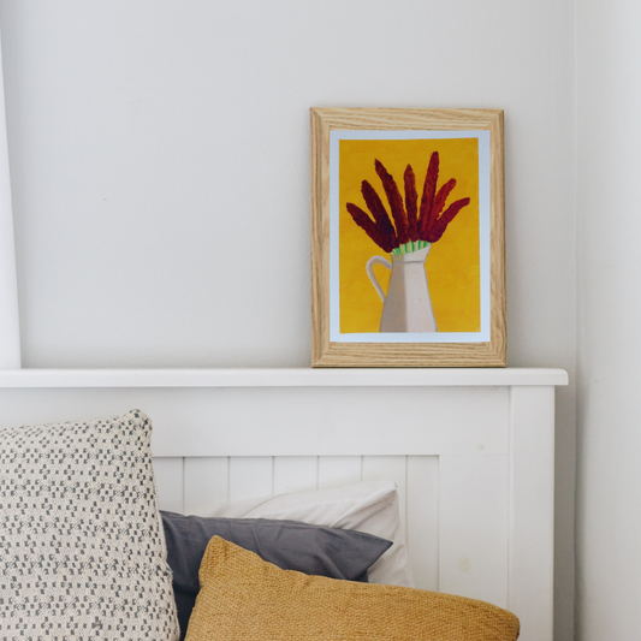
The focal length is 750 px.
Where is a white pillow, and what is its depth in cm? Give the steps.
Position in the image: (342, 515)
Edge pixels: (214, 508), (404, 536)
Apparent span = sqrt((404 - 214)**2 + (536 - 508)**2) = 192 px
True span ~ 27.4 cm
Distance = focal length * true span / apparent span = 750 * 27.4 / 192 = 107.0 cm
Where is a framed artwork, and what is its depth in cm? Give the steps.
Position in the image: (408, 238)
Edge pixels: (403, 111), (410, 366)
Apparent span = sqrt((410 - 403)**2 + (366 - 111)**2) = 255 px
True span ~ 39.4 cm
Distance = focal length * true span / apparent span = 750 * 39.4 / 255 = 115.9 cm
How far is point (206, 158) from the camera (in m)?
1.18
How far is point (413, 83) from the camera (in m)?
1.18
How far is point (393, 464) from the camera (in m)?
1.13
